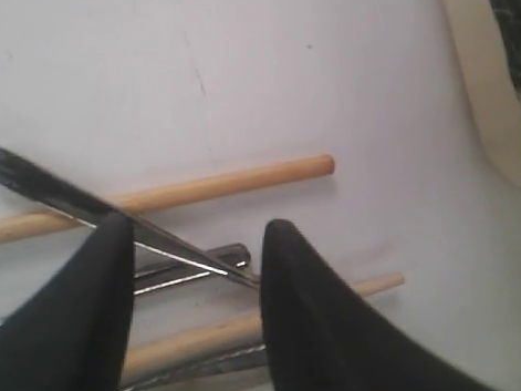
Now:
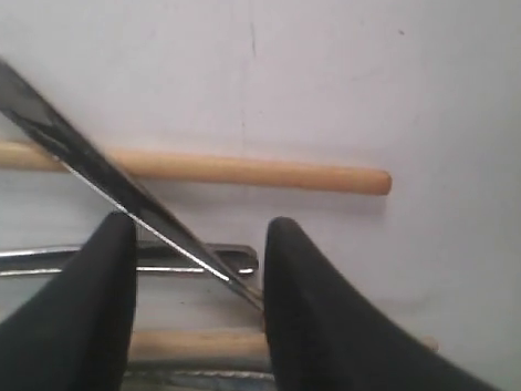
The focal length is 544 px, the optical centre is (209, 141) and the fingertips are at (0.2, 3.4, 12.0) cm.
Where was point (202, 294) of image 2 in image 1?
[212, 292]
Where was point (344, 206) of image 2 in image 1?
[304, 190]
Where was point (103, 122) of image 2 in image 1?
[100, 177]
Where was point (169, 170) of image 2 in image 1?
[162, 200]
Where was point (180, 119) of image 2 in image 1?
[161, 157]
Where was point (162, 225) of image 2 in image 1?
[168, 246]
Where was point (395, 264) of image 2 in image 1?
[353, 225]
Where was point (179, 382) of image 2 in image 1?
[210, 370]
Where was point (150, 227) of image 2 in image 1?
[159, 250]
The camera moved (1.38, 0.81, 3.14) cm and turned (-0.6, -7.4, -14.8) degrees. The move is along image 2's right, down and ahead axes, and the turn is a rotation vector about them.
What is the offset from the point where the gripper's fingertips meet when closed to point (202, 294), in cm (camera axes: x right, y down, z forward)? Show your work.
Same point in image 1: (212, 292)
Lens distortion: small
Corrected for the turn = (212, 292) rotated by (0.6, 7.4, 14.8) degrees = (244, 291)
Shift in x = 244 - 202 = 42 px
Pixels from centre = 244 - 209 = 35 px
Depth = (focal length * move right - pixels from centre * move ahead) / shift = (544 * 1.38 - 35 * 3.14) / 42 = (750.72 - 109.9) / 42 = 640.82 / 42 = 15.3 cm
Right of the camera = (x - centre x) * depth / focal length = (202 - 209) * 15.3 / 544 = -0.2 cm
Down from the camera = (y - centre y) * depth / focal length = (294 - 141) * 15.3 / 544 = 4.3 cm
From the fingertips = (right, down, depth) - fingertips = (-0.2, 4.3, 15.3) - (0.2, 3.4, 12.0) = (-0.4, 0.9, 3.3) cm
If I closed now, would that point be between the fingertips? no
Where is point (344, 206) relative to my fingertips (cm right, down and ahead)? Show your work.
Same point in image 1: (304, 190)
Lens distortion: small
Corrected for the turn = (304, 190) rotated by (0.6, 7.4, 14.8) degrees = (362, 218)
Shift in x = 362 - 344 = 18 px
Pixels from centre = 362 - 209 = 153 px
Depth = (focal length * move right - pixels from centre * move ahead) / shift = (544 * 1.38 - 153 * 3.14) / 18 = (750.72 - 480.42) / 18 = 270.3 / 18 = 15.0 cm
Right of the camera = (x - centre x) * depth / focal length = (344 - 209) * 15.0 / 544 = 3.7 cm
Down from the camera = (y - centre y) * depth / focal length = (206 - 141) * 15.0 / 544 = 1.8 cm
From the fingertips = (right, down, depth) - fingertips = (3.7, 1.8, 15.0) - (0.2, 3.4, 12.0) = (3.5, -1.6, 3.0) cm
If I closed now, would that point be between the fingertips? no
